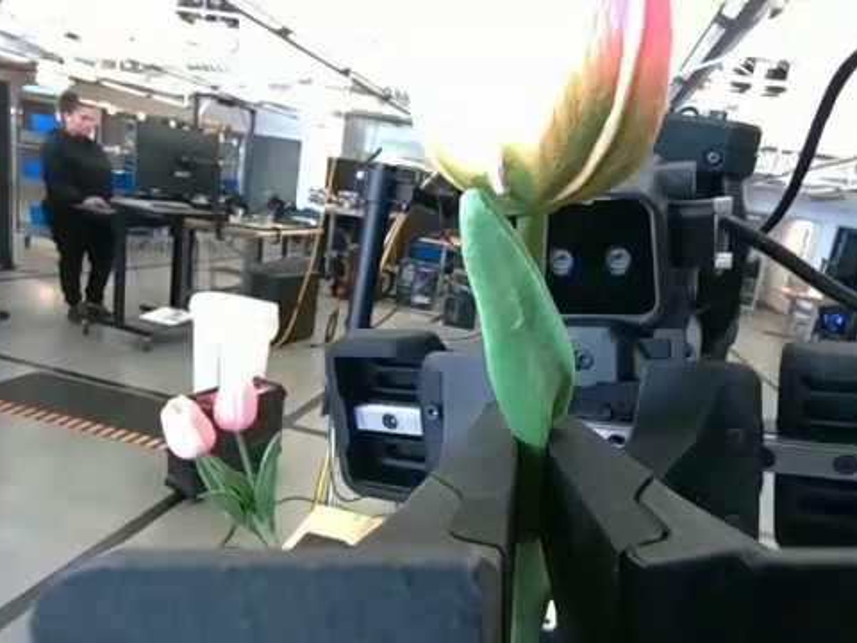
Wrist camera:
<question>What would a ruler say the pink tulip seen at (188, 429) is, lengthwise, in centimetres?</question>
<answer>4.8 cm</answer>
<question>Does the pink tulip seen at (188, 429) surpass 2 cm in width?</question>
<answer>Yes</answer>
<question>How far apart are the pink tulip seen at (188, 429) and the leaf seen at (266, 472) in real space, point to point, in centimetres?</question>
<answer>8.7 cm</answer>
